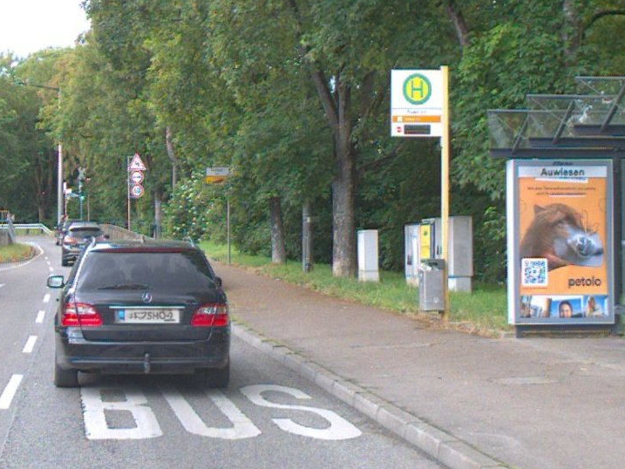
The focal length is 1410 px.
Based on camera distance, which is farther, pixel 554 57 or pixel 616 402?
pixel 554 57

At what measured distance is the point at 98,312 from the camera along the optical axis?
42.2 feet

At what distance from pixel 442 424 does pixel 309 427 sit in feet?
3.90

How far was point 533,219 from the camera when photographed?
18.3 m

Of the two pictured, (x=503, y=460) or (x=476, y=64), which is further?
(x=476, y=64)

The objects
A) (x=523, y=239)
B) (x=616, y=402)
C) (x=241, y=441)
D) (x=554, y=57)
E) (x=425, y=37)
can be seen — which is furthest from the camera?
(x=425, y=37)

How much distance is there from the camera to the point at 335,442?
1090 centimetres

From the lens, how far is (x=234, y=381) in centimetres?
1385

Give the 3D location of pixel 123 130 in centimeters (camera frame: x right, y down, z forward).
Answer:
(-1045, -551, 7728)

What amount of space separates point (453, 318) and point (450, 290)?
4536mm

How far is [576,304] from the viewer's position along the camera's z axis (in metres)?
18.4

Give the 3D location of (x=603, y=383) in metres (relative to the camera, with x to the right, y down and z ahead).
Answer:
(2.72, 1.33, 13.53)

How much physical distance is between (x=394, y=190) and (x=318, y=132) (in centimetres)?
991

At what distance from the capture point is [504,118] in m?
22.5

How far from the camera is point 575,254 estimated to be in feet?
60.3

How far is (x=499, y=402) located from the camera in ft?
40.5

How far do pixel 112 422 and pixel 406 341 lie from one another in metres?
7.20

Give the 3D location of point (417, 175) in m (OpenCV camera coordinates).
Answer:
(2.64, -1.44, 36.34)

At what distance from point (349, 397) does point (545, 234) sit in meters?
5.66

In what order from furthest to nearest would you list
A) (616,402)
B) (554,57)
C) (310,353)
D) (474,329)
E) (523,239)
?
(554,57) > (474,329) > (523,239) > (310,353) > (616,402)

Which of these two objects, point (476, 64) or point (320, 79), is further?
point (320, 79)

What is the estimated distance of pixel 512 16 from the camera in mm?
22562

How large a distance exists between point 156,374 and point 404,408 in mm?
2378
